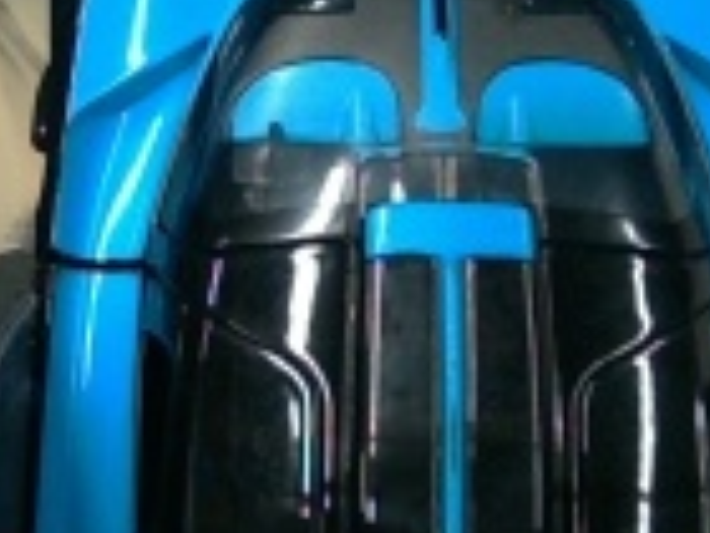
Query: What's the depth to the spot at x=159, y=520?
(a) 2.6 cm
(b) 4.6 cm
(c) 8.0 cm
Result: c
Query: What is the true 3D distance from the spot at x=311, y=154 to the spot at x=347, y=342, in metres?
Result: 0.015 m
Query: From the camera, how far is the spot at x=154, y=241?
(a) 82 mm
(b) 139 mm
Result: a
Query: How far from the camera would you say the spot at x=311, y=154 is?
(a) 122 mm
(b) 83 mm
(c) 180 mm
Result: b
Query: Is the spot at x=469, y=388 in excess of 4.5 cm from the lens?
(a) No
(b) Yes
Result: b
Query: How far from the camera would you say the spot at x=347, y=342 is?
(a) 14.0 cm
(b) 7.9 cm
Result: b
